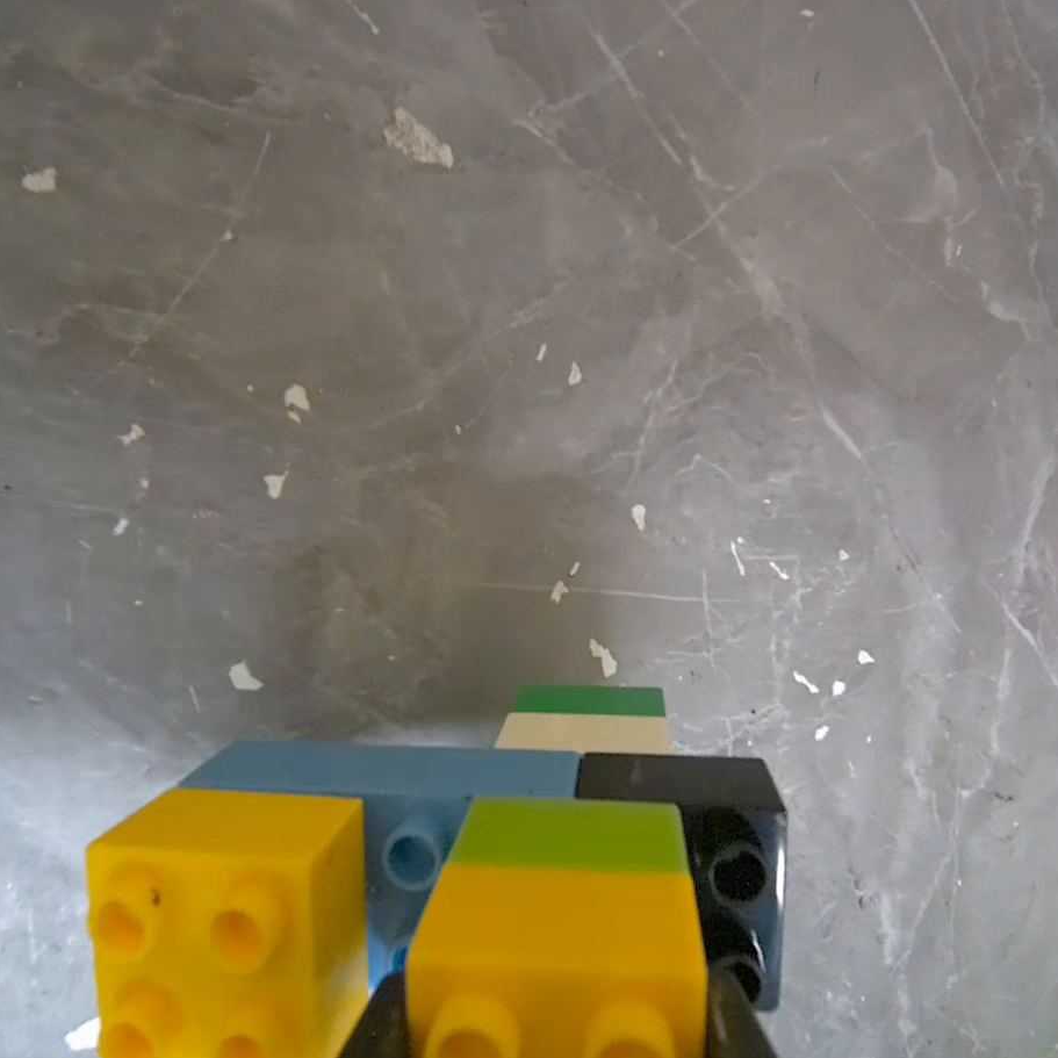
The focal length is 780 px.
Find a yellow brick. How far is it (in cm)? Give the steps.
Pixel: (227, 876)
Edge pixels: (95, 945), (364, 939)
Apparent span = sqrt((364 - 95)^2 + (945 - 939)^2) = 269 px
Physical span ≈ 3.4 cm
Distance = focal length * physical span / apparent span = 780 * 3.4 / 269 = 9.9 cm
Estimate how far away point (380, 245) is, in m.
0.169
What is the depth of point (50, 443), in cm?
14.6
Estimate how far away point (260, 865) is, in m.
0.099
